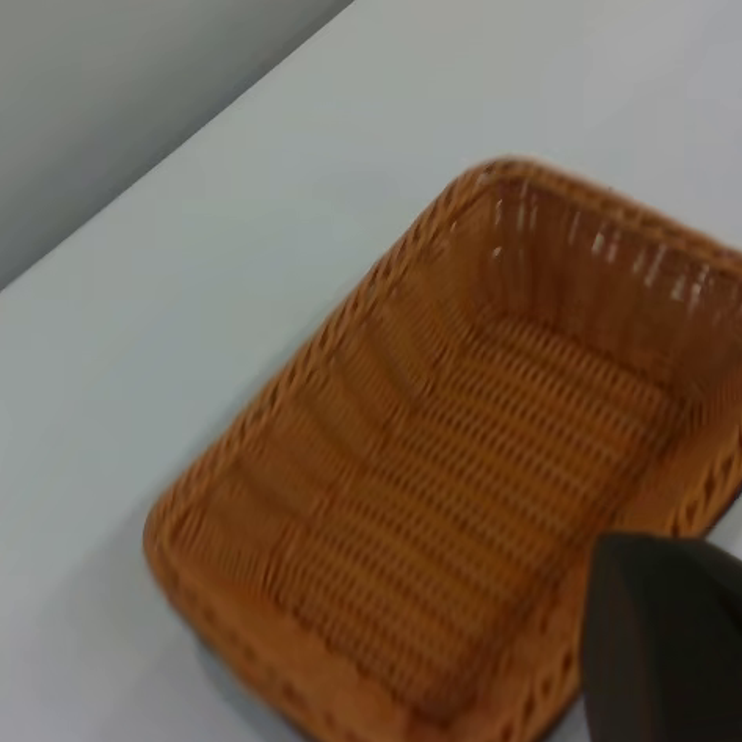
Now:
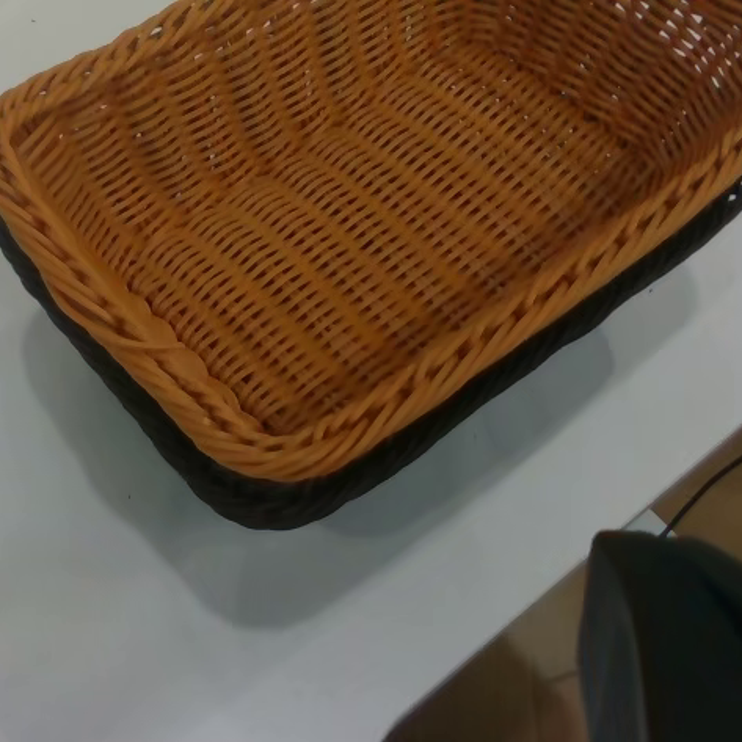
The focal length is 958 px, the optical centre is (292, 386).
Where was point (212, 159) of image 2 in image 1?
[319, 478]
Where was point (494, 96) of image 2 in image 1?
[539, 362]
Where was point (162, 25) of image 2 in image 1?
[261, 404]
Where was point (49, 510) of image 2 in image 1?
out of view
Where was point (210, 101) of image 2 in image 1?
[309, 440]
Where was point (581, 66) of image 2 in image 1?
[607, 325]
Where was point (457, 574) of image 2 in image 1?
out of view
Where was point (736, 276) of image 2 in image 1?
out of view
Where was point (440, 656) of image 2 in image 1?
out of view
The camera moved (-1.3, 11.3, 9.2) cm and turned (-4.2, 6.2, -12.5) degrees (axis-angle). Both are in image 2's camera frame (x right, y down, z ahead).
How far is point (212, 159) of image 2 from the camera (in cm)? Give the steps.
In image 1: (319, 478)
Lens distortion: small
Without the rotation = (319, 478) rotated by (4.2, -6.2, 12.5) degrees = (203, 401)
Shift in y = 401 − 159 = 242 px
Pixels from centre = 401 − 386 = 15 px
Depth = (focal length × move down − pixels from centre × move ahead) / shift = (958 × 11.3 − 15 × 9.2) / 242 = (10825.4 − 138) / 242 = 10687.4 / 242 = 44.2 cm
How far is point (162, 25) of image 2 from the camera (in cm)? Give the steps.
In image 1: (261, 404)
Lens distortion: small
Without the rotation = (261, 404) rotated by (4.2, -6.2, 12.5) degrees = (162, 315)
Shift in y = 315 − 25 = 290 px
Pixels from centre = 315 − 386 = -71 px
Depth = (focal length × move down − pixels from centre × move ahead) / shift = (958 × 11.3 − (-71) × 9.2) / 290 = (10825.4 − (-653.2)) / 290 = 11478.6 / 290 = 39.6 cm
